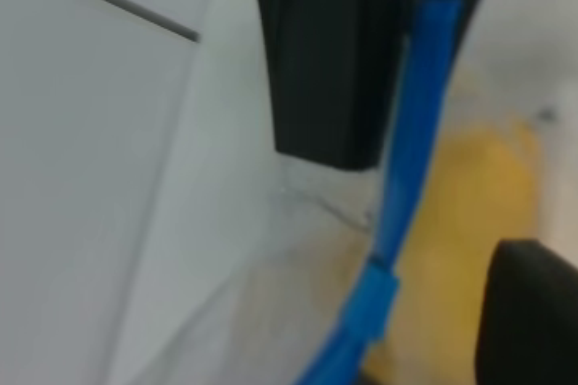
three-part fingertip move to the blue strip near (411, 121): right 0.035 m, up 0.005 m, forward 0.046 m
